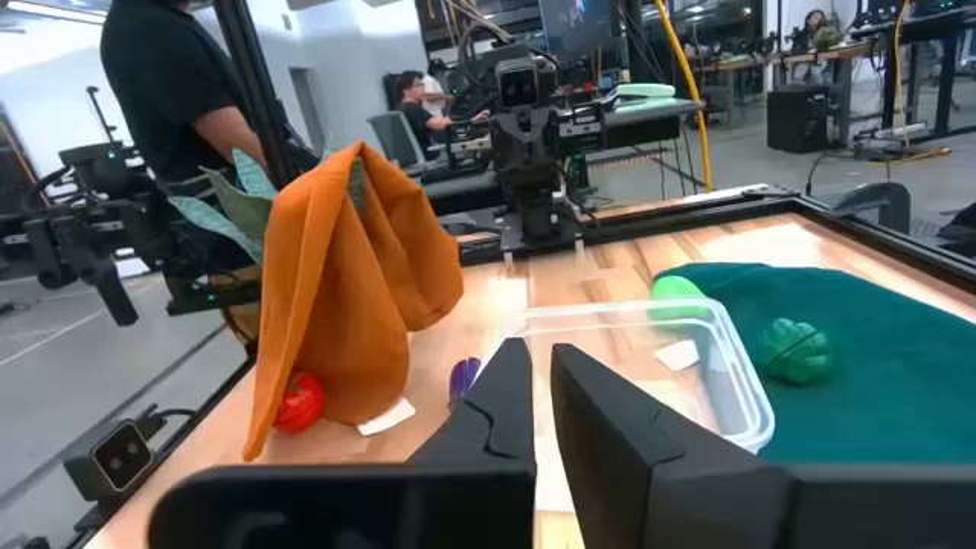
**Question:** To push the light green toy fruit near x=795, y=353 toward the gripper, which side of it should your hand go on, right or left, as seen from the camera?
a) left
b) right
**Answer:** b

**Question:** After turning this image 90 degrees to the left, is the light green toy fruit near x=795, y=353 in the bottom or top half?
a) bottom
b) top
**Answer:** b

